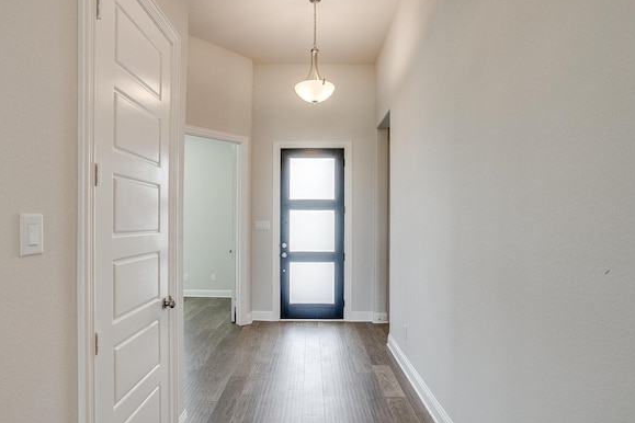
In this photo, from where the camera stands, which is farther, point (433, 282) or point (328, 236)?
point (328, 236)

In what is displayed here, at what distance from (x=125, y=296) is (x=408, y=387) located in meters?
2.17

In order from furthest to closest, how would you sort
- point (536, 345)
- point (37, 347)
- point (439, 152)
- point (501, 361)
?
point (439, 152) → point (501, 361) → point (536, 345) → point (37, 347)

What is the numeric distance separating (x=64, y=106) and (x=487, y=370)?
1.98 meters

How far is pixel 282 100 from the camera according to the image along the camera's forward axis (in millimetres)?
4320

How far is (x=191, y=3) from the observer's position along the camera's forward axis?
3132 mm

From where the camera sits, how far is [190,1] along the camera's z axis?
10.2ft

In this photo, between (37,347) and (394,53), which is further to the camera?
(394,53)

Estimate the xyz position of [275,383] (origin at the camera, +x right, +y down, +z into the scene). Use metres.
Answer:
(-0.34, 1.38, 2.61)

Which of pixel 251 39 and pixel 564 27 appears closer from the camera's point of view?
pixel 564 27

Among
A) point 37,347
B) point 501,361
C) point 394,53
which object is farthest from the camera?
point 394,53

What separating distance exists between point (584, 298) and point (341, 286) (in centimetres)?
345

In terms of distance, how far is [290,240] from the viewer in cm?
435

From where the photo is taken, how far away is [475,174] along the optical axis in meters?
1.67

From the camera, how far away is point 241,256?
161 inches

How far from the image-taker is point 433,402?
2.14 m

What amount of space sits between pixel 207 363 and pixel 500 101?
3.01m

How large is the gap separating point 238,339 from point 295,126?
2.68m

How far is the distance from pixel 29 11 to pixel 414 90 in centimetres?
242

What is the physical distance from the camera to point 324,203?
4.34 meters

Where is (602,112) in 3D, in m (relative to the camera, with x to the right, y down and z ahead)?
(0.79, -0.27, 0.93)

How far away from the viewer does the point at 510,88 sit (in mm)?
1374

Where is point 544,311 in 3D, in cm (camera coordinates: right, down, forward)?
(79, 35, 114)
